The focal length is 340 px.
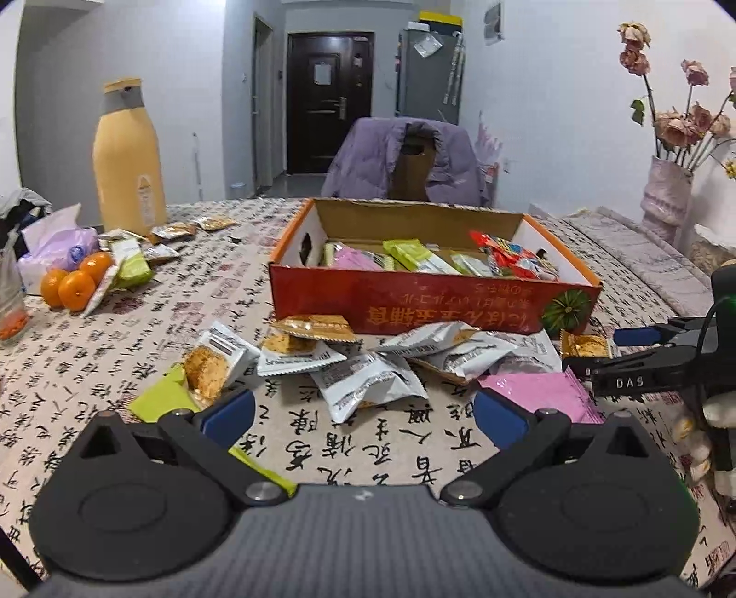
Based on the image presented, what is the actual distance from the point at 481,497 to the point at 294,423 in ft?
0.648

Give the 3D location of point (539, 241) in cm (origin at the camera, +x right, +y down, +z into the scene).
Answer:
(24.1, -9.0, 42.7)

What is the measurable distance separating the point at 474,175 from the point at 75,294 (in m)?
1.292

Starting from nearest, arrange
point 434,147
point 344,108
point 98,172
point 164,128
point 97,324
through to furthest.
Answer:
1. point 97,324
2. point 98,172
3. point 434,147
4. point 164,128
5. point 344,108

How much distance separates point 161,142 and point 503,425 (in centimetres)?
315.9

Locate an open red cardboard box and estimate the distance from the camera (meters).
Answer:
(405, 299), 0.301 meters

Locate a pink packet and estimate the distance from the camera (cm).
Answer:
[547,395], 23.0 cm

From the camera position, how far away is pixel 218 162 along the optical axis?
2459 millimetres

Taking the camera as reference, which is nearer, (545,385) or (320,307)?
(545,385)

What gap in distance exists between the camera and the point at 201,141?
7.692 feet

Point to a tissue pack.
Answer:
[55, 244]

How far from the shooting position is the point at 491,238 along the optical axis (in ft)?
1.313

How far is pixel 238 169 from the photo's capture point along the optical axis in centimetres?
285.3

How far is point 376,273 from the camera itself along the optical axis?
0.287m

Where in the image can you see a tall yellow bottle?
(129, 161)

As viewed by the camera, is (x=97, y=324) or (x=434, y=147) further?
(x=434, y=147)

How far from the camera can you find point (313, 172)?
15.079ft

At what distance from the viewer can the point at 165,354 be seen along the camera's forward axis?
284 mm

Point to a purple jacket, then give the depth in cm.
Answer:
(366, 160), 119.1 cm

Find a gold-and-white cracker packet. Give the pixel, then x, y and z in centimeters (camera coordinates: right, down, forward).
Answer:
(586, 345), at (21.5, 3.7, 28.3)

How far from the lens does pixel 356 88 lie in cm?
399.0

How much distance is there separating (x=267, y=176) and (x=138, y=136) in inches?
144.58

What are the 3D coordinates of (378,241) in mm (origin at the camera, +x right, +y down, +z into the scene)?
(20, -97, 510)
